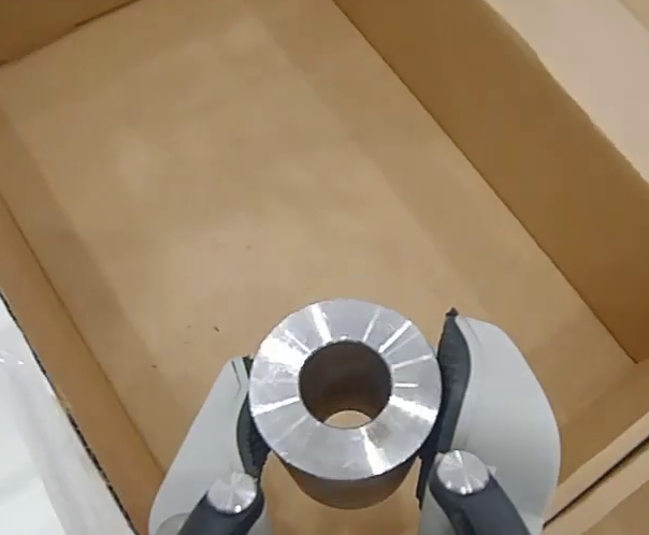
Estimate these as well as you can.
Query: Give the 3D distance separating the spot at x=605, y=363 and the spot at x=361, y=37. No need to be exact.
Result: 21 cm
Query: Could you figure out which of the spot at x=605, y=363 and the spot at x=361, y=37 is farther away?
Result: the spot at x=361, y=37
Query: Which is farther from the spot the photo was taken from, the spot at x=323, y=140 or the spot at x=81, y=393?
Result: the spot at x=323, y=140
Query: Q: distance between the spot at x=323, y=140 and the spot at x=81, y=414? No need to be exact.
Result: 17 cm
